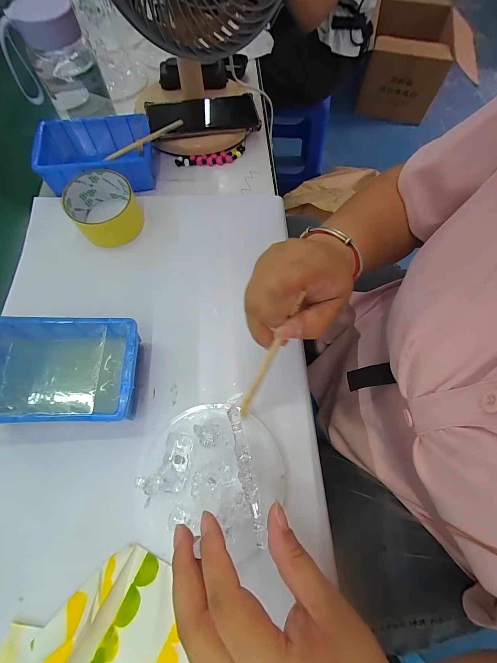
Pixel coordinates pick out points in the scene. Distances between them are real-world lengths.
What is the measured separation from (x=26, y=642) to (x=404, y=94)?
2297mm

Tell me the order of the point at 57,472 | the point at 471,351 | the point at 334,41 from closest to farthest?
the point at 471,351, the point at 57,472, the point at 334,41

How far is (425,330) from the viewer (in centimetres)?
22.1

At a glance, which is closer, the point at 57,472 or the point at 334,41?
the point at 57,472

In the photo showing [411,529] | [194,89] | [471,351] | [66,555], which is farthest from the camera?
[194,89]

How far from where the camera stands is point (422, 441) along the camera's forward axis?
230 mm

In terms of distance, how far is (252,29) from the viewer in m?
0.331

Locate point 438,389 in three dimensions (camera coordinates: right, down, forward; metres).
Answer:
(0.140, 0.043, 0.215)

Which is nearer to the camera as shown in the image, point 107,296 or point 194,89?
point 107,296

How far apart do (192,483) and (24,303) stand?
0.944 ft

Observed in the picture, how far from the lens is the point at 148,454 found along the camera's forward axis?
27.7 cm

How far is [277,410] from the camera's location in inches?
11.70

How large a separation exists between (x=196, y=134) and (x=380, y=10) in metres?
1.957

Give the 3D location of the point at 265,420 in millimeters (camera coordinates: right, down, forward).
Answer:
(17, 89, 292)

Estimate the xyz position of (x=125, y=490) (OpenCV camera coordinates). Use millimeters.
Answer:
(-115, 148, 270)

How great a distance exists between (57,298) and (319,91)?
1.171 m

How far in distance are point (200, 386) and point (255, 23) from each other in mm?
411

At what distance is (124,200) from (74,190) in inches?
2.42

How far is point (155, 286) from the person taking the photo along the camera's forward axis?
1.156 feet

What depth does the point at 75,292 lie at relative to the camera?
349 millimetres

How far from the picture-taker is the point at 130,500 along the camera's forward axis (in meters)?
0.265

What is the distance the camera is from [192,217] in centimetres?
39.8
